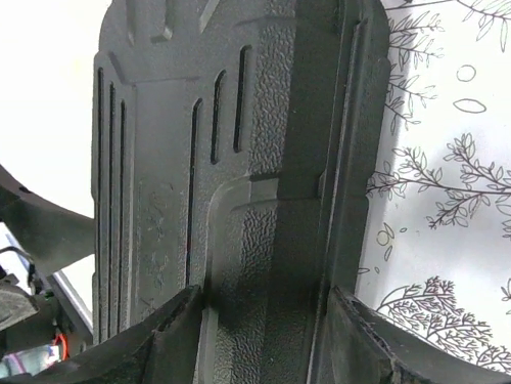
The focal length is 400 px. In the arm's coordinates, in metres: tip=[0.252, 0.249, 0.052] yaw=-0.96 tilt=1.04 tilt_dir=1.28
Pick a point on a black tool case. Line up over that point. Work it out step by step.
Black tool case: at (239, 103)
Spot straight below the gripper: (265, 294)
Offset right in the image ~ 0.010 m, ignoring height (the point only appears left of the landing spot because of the viewpoint)
Offset up in the image ~ 0.064 m
Image right, in the arm's axes = (cos(yaw), sin(yaw)) = (cos(-0.96), sin(-0.96)) = (0.574, -0.819)
Image up, in the arm's axes = (-sin(yaw), cos(yaw)) = (0.819, 0.574)
Move = offset right * image right + offset up * image up = 0.010 * (0.574, -0.819) + 0.064 * (0.819, 0.574) = (0.058, 0.029) m
Target = tip + move = (0.252, 0.249) + (0.058, 0.029) = (0.310, 0.278) m
Distance to move = sqrt(0.058**2 + 0.029**2) = 0.065 m
Already lined up (within 0.02 m)? 0.065 >= 0.02, so no
